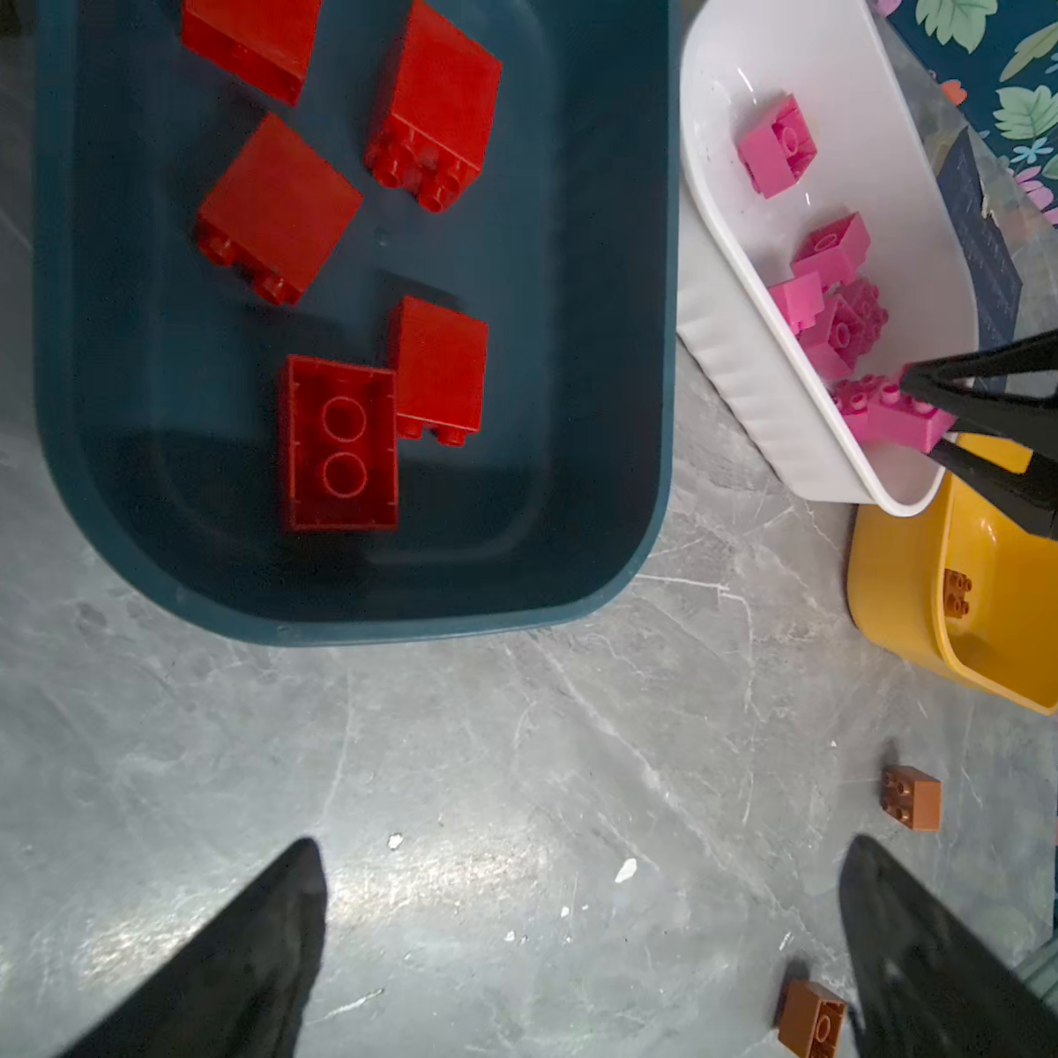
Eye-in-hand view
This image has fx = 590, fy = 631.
Need the farther of the pink brick at (778, 148) and the yellow bin from the camera.
Answer: The yellow bin.
how wide would u say the pink brick at (778, 148) is
A rough figure will do.
Answer: 0.04 m.
So how far is the yellow bin at (1002, 648) from the pink brick at (778, 148)? A rough figure will do.
Answer: 0.40 m.
